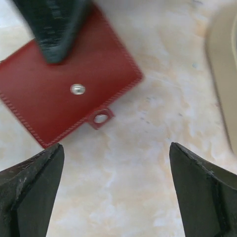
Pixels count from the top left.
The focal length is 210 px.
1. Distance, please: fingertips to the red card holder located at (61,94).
~0.062m
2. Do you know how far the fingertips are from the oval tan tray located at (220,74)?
~0.134m
